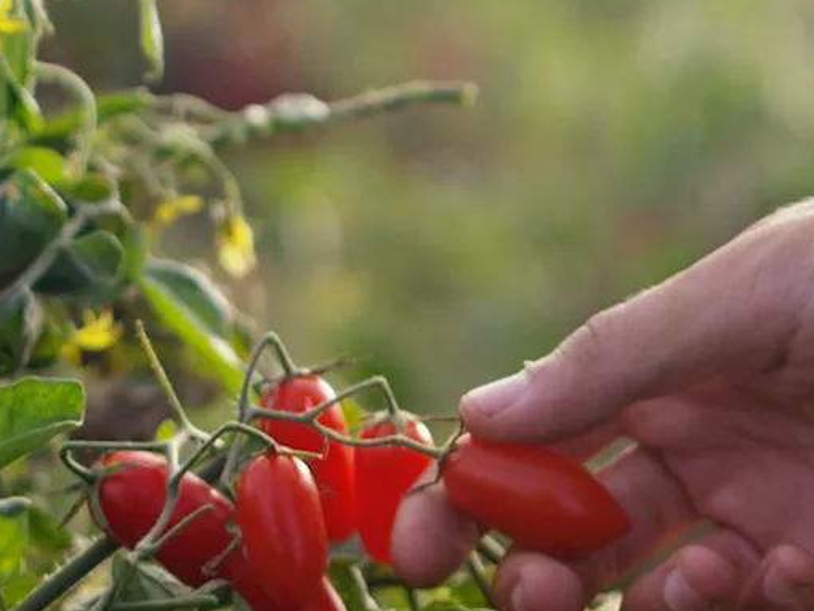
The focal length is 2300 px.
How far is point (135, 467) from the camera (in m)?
0.481
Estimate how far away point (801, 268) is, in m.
0.563
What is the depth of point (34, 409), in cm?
44.3
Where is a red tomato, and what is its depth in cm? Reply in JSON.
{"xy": [532, 497], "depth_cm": 51.8}
